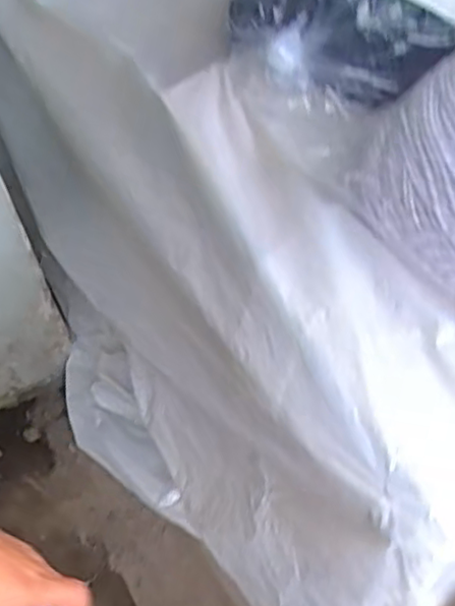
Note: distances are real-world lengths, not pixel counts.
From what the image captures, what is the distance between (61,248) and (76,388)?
311 millimetres

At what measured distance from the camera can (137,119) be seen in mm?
731

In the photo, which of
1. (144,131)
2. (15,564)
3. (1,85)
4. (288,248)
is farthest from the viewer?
(1,85)

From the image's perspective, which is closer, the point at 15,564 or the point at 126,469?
the point at 15,564

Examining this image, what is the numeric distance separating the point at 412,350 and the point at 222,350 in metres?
0.189

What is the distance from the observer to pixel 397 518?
0.521 metres

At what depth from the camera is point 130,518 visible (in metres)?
1.095

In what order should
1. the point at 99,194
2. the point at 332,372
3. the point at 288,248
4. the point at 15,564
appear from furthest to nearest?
the point at 99,194
the point at 288,248
the point at 332,372
the point at 15,564

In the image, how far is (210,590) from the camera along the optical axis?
1.014 metres

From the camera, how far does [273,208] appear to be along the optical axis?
2.107ft

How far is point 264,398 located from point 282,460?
7.2 centimetres

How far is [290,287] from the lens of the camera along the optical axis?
1.963 feet

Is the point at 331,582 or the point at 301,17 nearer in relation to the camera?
the point at 331,582

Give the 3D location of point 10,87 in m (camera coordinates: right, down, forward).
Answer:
(-0.292, -0.286, 1.000)

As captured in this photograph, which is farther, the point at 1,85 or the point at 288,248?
the point at 1,85

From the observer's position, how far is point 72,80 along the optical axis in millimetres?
807

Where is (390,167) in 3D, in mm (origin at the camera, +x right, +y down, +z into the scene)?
(135, -111, 585)

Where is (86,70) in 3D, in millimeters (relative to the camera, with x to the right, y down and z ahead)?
(-150, -245, 790)

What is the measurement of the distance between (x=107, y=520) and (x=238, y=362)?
593mm

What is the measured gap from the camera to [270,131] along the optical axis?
669mm

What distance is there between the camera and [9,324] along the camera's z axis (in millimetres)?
1063

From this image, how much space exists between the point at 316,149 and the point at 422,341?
0.660 ft

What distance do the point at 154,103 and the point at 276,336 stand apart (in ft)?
0.900
